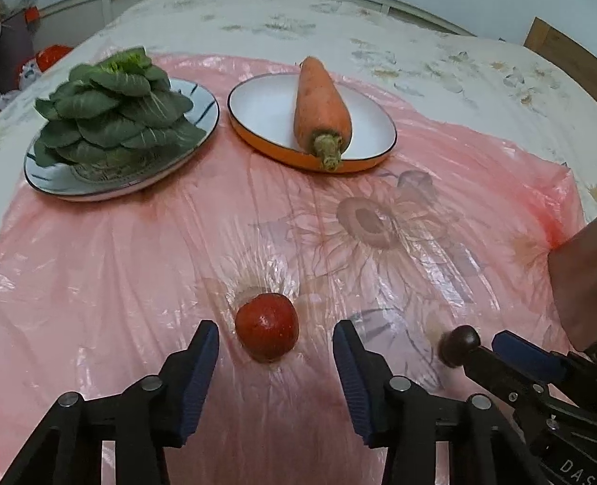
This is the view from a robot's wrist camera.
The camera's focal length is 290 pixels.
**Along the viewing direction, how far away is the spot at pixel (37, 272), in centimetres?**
It's roughly 12.9 centimetres from the lens.

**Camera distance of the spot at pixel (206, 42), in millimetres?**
Roughly 380 millimetres.

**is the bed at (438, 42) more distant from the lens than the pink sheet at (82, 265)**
Yes.

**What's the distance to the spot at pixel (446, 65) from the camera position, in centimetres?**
That's 63.2 centimetres.

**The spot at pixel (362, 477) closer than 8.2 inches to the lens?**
Yes.

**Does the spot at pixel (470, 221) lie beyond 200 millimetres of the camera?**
Yes.

